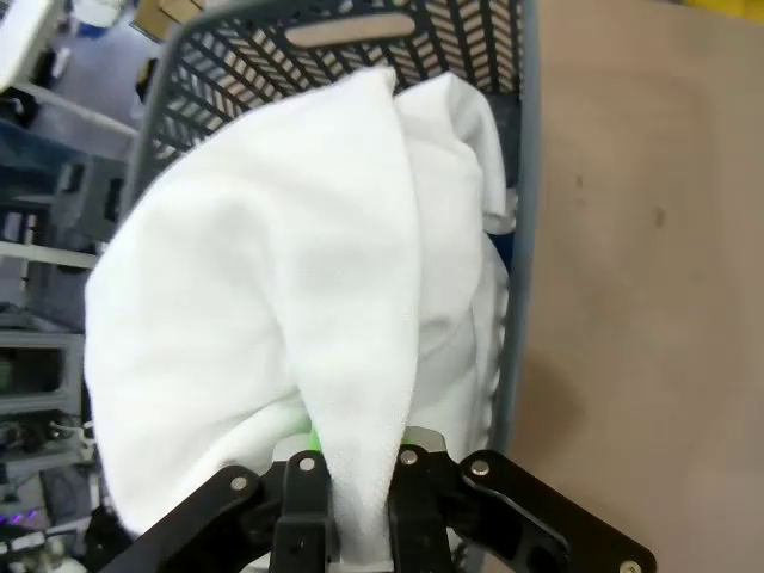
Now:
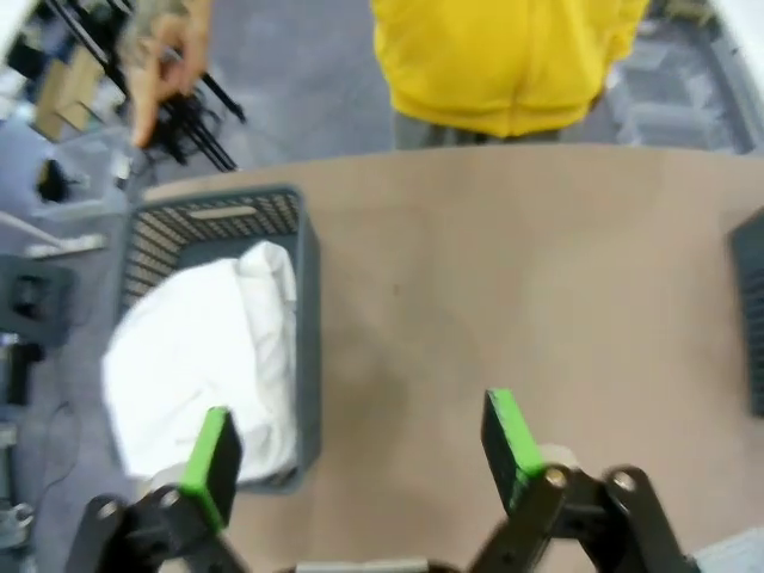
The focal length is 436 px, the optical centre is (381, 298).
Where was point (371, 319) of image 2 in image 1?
[613, 265]
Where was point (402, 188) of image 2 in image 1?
[661, 51]
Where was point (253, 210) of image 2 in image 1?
[409, 25]
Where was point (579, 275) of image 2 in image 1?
out of view
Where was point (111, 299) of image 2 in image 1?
hidden
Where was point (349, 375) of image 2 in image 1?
[558, 366]
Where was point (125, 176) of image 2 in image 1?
hidden
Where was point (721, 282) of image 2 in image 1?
out of view
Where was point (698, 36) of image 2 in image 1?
out of view
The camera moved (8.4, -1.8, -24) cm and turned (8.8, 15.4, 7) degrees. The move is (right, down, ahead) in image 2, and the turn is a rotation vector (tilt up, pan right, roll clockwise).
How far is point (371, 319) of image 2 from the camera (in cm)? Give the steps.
In image 1: (613, 265)
Lens distortion: too large to triangulate
Depth by eye ≈ 51.4 cm
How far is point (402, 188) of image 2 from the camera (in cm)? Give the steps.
In image 1: (661, 51)
Lens distortion: too large to triangulate
Depth by eye ≈ 54.4 cm
